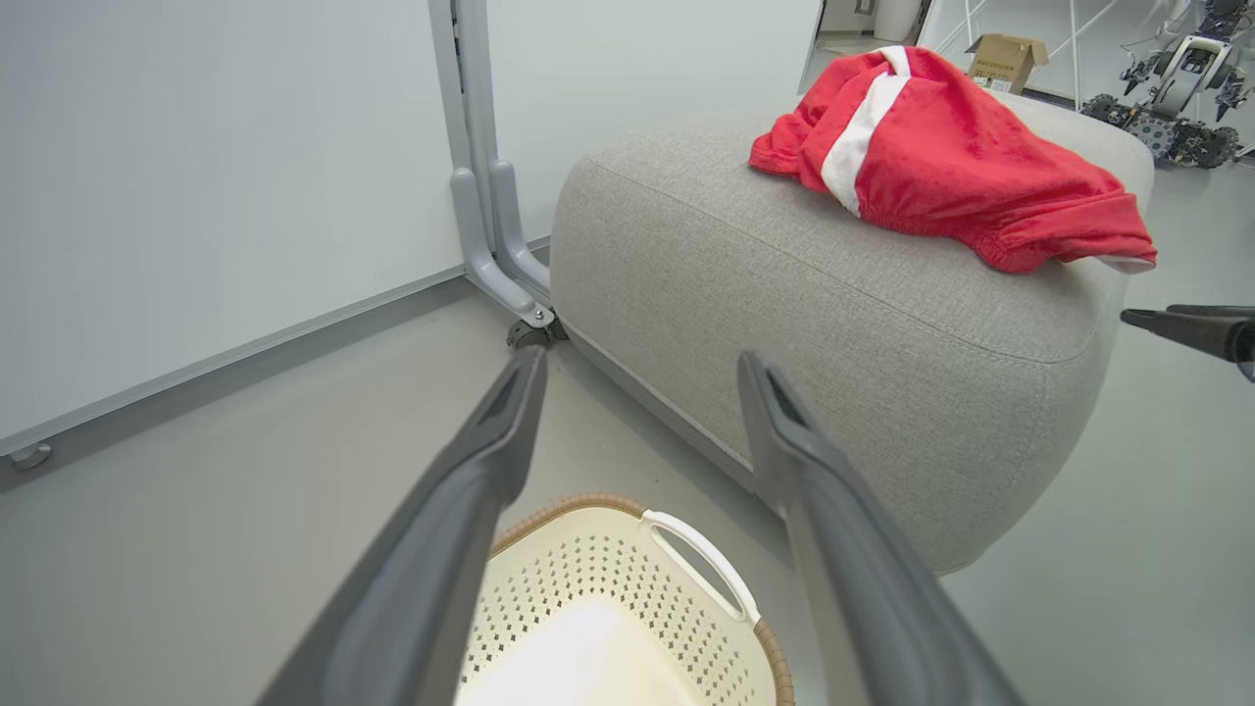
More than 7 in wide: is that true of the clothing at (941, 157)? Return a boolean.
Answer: False
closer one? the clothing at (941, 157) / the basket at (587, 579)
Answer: The clothing.
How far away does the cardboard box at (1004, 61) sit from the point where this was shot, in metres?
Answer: 2.581 m.
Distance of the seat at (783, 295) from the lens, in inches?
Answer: 15.8 in.
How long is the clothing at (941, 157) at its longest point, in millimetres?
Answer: 299 mm.
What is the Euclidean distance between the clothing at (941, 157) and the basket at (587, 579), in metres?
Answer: 0.472 m.
